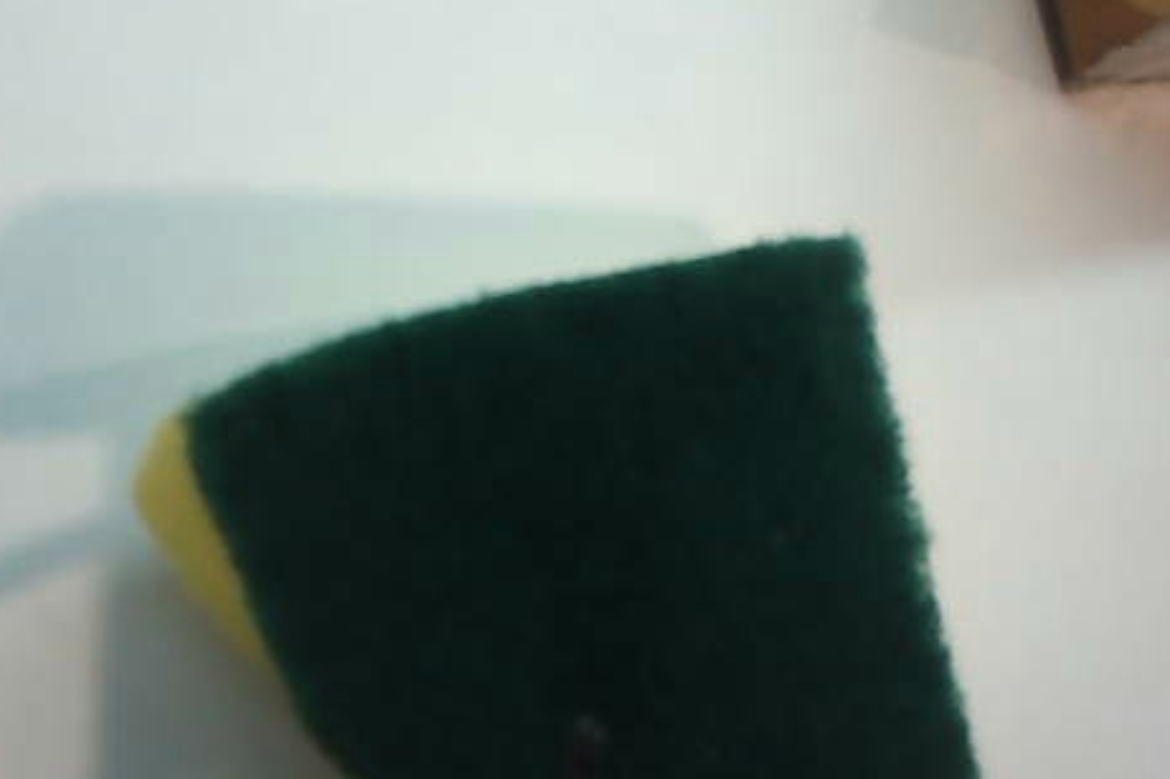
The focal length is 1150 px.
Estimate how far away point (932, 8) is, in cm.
16.6
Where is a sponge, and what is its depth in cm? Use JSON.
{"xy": [503, 518], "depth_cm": 9.7}
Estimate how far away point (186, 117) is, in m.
0.122
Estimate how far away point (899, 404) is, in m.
0.151
